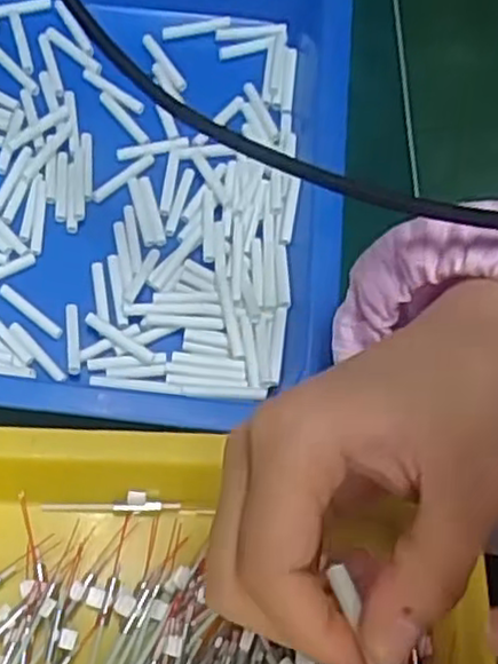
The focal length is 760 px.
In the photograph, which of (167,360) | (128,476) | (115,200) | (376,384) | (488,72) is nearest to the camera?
(376,384)

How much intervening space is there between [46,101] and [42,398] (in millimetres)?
171

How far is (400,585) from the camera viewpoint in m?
0.188

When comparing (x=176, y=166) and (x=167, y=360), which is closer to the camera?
(x=167, y=360)

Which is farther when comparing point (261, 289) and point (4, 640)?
point (261, 289)

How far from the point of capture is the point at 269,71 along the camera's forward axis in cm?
43.2

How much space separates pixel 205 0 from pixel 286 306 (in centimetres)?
18.2

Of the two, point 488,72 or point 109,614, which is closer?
point 109,614

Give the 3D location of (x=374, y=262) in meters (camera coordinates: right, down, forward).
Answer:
(0.044, -0.023, 0.298)

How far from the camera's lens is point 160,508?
0.315 metres

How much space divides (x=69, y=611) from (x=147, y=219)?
0.192m

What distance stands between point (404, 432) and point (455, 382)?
20 millimetres

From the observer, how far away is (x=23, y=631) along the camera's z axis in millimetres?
278

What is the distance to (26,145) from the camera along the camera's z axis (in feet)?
1.265

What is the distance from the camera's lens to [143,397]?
12.38 inches

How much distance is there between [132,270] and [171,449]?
9.9 centimetres

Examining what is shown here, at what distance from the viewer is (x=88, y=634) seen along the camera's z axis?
285 mm

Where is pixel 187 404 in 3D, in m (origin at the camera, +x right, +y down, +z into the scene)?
(-0.026, 0.030, 0.317)

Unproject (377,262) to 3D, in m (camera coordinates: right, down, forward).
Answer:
(0.044, -0.022, 0.297)

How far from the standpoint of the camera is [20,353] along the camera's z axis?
33.8 centimetres

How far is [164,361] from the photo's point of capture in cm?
34.8

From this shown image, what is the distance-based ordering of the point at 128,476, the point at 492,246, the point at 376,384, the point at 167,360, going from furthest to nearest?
1. the point at 167,360
2. the point at 128,476
3. the point at 492,246
4. the point at 376,384
